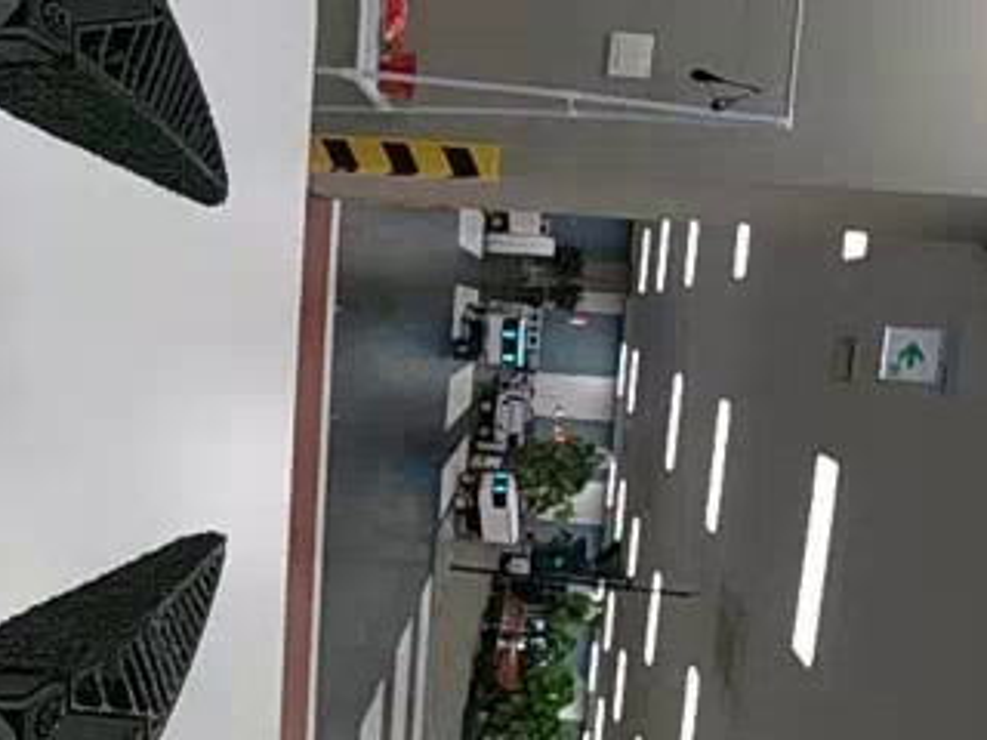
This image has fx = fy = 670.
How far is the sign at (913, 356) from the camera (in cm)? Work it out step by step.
Real span ≈ 24.8 cm
Edges: (880, 356), (942, 356)
Span in the image = 942 - 880 = 62 px
Depth = focal length × real span / span in the image = 670 × 24.8 / 62 = 268.0 cm
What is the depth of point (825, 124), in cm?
189.4
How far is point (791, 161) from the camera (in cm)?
191.3
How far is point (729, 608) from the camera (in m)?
5.670
